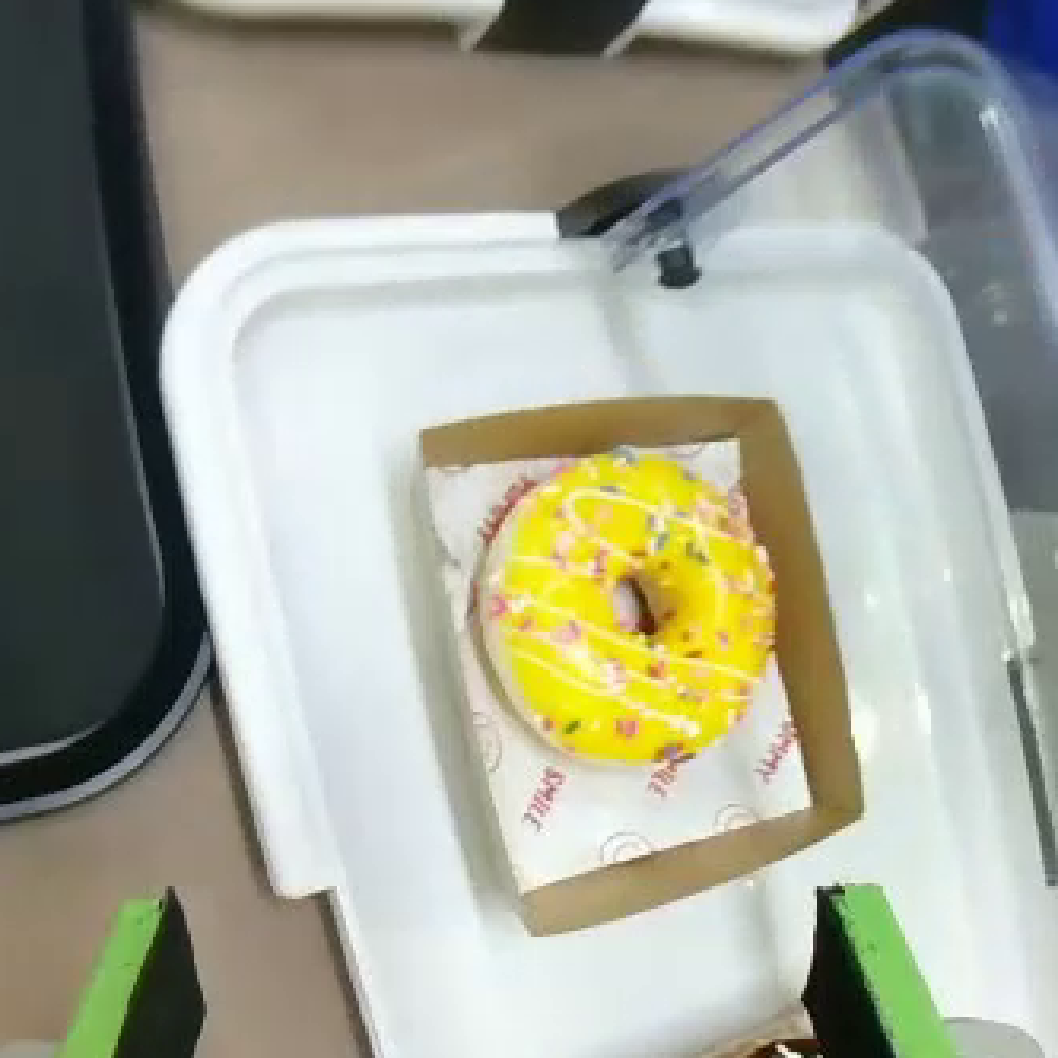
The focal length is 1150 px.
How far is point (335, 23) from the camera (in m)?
0.353
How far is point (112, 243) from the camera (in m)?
0.302
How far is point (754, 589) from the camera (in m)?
0.342
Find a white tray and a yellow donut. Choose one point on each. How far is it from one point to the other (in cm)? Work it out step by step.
White tray: at (325, 341), depth ≈ 32.5 cm
Yellow donut: at (627, 579), depth ≈ 33.9 cm
Difference across the image ≈ 11.2 cm
Depth difference = 33.9 − 32.5 = 1.4 cm
Distance = √(difference across the image² + depth difference²) = √(11.2² + 1.4²) = 11.3 cm
